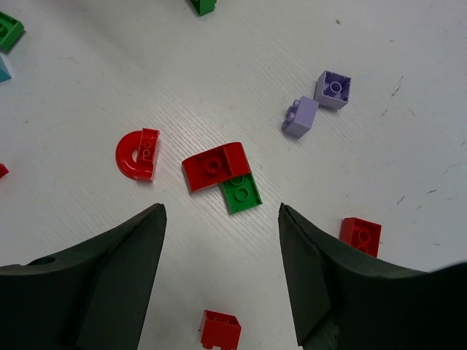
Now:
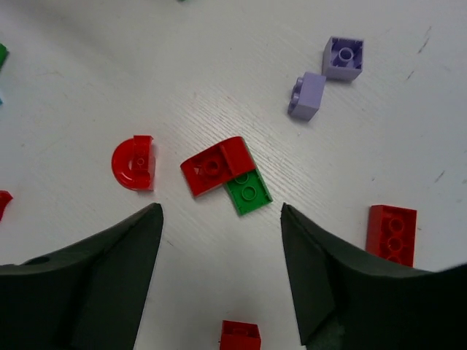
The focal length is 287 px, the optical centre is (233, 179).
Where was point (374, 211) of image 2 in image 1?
[347, 222]
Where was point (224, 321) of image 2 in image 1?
[205, 311]
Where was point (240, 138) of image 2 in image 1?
[240, 144]
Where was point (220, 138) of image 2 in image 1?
[220, 142]
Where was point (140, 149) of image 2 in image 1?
[147, 142]
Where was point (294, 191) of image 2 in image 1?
[280, 198]
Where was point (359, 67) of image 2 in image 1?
[345, 99]
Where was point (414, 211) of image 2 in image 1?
[380, 226]
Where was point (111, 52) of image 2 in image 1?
[127, 49]
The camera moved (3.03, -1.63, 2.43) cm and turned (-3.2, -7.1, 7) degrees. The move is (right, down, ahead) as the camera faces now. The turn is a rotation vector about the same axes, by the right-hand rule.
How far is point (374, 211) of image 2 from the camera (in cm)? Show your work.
Same point in image 1: (347, 222)
Lens distortion: small
With the camera's turn undone = (347, 222) rotated by (3.2, 7.1, -7) degrees = (393, 191)
Disparity in y = 191 - 211 = -20 px
Pixels from centre = 191 - 179 = 12 px
Depth = (focal length * move down - pixels from centre * move ahead) / disparity = (287 * (-1.63) - 12 * 2.43) / (-20) = (-467.81 - 29.16) / (-20) = -496.97 / (-20) = 24.8 cm
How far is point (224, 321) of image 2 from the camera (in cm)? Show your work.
Same point in image 1: (205, 311)
Lens distortion: small
With the camera's turn undone = (205, 311) rotated by (3.2, 7.1, -7) degrees = (256, 292)
Disparity in x = 256 - 224 = 32 px
Pixels from centre = 256 - 233 = 23 px
Depth = (focal length * move right - pixels from centre * move ahead) / disparity = (287 * 3.03 - 23 * 2.43) / 32 = (869.61 - 55.89) / 32 = 813.72 / 32 = 25.4 cm
